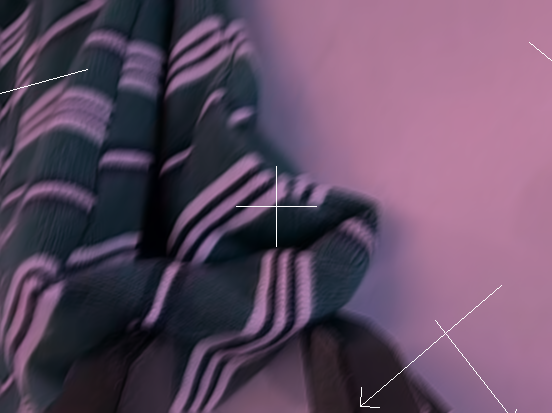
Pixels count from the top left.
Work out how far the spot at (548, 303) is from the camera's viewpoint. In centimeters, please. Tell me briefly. 8.1 centimetres or so.
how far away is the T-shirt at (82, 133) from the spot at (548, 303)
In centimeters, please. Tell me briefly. My estimate is 9.4 centimetres.
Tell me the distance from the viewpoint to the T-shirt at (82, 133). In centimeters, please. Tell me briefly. Approximately 10.9 centimetres.
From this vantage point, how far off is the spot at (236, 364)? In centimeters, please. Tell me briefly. The depth is 9.8 centimetres.
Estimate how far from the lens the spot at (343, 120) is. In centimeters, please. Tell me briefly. The depth is 11.0 centimetres.
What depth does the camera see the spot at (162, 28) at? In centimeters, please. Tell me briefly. Somewhere near 12.8 centimetres.
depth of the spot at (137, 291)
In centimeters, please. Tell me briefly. The spot at (137, 291) sits about 8.1 centimetres away.
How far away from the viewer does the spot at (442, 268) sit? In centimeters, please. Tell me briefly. I'd estimate 9.1 centimetres.
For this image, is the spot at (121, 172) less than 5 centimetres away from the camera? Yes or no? No
